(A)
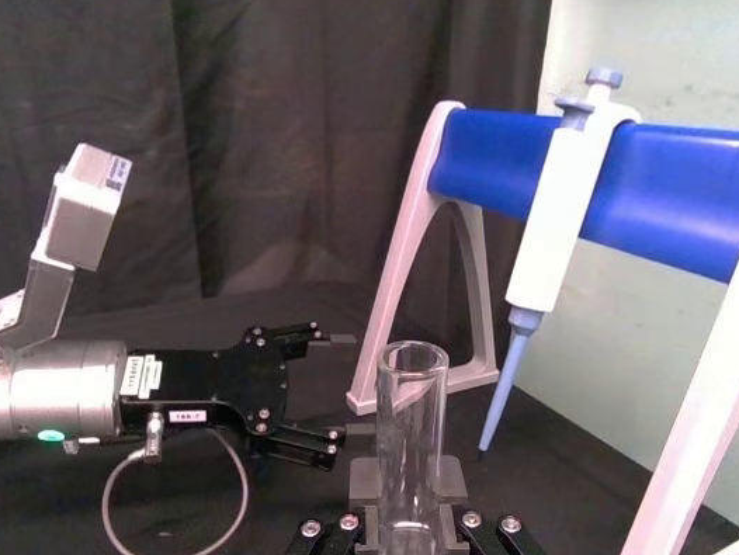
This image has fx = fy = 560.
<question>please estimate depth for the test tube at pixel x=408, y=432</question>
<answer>13.4 centimetres.</answer>
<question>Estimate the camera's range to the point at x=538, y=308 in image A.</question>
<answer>32.4 centimetres.</answer>
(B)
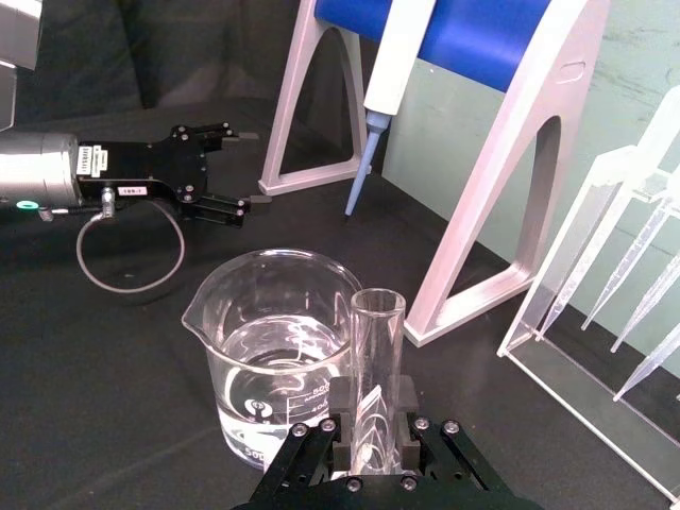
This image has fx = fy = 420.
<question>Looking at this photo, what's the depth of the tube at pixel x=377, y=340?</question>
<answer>13.4 centimetres.</answer>
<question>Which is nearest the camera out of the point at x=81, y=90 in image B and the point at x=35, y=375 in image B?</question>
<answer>The point at x=35, y=375 in image B.</answer>
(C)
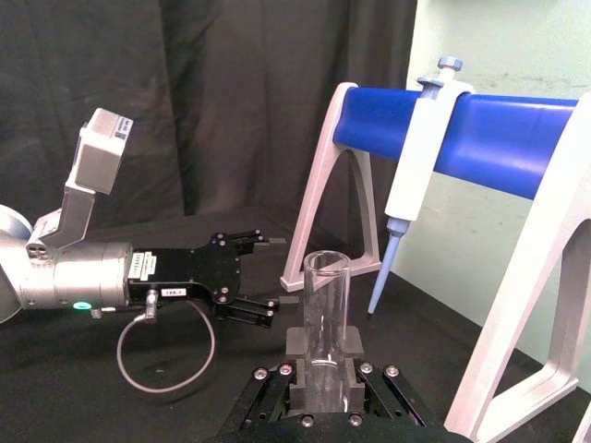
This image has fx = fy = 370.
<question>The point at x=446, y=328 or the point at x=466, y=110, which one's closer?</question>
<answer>The point at x=466, y=110.</answer>
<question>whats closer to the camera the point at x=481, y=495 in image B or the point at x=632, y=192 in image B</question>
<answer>The point at x=481, y=495 in image B.</answer>
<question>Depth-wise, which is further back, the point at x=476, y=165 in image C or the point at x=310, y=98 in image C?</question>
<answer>The point at x=310, y=98 in image C.</answer>
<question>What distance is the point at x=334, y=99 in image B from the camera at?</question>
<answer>89.0 centimetres.</answer>
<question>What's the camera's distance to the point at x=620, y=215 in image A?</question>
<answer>30.6 centimetres.</answer>
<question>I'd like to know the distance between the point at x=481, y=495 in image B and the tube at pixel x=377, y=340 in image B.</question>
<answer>5.2 centimetres.</answer>
